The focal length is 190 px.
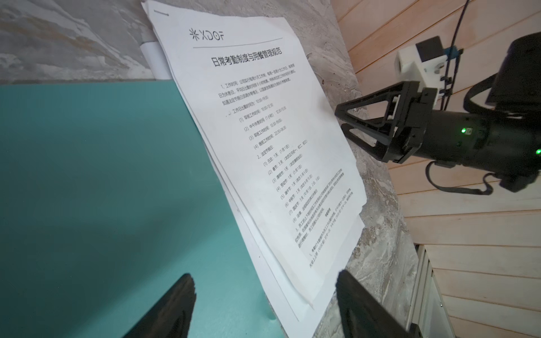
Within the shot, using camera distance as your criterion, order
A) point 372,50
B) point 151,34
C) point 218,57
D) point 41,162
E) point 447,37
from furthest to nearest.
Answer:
point 372,50
point 447,37
point 218,57
point 151,34
point 41,162

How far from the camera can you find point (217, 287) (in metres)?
0.146

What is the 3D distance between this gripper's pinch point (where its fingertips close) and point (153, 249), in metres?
0.079

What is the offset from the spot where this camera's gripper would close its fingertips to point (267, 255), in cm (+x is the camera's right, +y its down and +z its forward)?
(0.3, 2.2, 8.8)

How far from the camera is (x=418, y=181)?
475mm

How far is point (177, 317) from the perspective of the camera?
0.250ft

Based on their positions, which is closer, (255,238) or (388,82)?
(255,238)

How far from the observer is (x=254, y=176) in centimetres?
19.1

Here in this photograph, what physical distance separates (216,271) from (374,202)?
1.087ft

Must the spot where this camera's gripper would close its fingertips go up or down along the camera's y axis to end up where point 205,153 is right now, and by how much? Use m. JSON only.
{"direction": "up", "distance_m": 0.067}

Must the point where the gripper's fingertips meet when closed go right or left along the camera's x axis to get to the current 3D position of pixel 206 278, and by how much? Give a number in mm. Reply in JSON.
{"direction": "left", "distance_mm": 43}

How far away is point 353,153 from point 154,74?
321 millimetres

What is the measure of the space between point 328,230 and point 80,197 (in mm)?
246

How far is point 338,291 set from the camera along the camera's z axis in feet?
0.299

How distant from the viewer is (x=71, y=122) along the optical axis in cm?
11.2

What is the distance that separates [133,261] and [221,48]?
0.193 metres

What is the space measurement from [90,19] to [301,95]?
224mm

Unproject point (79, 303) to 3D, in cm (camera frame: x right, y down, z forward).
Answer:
(-9.9, 6.4, 10.0)

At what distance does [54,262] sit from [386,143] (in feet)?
0.973

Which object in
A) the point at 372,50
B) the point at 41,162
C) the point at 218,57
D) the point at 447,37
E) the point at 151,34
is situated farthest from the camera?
the point at 372,50

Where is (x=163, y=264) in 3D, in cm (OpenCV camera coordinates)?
(-6.8, 5.7, 12.7)

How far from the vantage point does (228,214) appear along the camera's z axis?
0.164 m

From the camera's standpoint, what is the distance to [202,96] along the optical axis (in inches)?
6.69

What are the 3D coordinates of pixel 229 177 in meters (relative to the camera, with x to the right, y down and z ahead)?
(-0.032, 0.003, 0.172)

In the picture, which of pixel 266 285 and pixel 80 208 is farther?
pixel 266 285

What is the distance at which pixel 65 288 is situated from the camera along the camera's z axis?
0.098m

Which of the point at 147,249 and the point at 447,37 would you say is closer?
the point at 147,249
